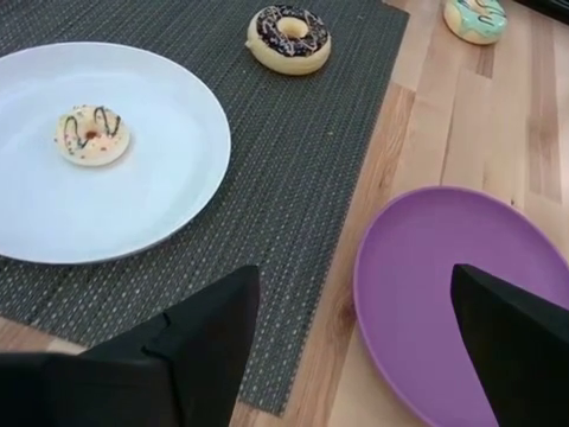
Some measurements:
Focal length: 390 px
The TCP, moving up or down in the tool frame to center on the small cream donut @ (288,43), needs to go 9 cm up.
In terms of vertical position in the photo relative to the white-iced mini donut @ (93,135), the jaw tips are further down.
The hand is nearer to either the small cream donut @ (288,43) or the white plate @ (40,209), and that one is the white plate.
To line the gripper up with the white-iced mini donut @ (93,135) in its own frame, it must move 2 cm up.
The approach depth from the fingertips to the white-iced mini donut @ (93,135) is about 18 cm.
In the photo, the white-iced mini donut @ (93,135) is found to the left of the gripper.
